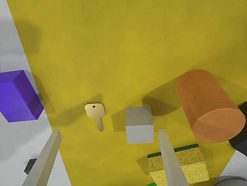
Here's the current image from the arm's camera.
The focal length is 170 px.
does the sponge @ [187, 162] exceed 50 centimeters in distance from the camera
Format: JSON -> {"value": false}
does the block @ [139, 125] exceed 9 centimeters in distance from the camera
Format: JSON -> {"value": true}
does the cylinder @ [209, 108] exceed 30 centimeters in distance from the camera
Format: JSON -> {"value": false}
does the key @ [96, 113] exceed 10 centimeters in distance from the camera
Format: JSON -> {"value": true}
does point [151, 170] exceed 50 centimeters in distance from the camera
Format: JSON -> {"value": false}
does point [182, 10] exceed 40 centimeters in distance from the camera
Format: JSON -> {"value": false}
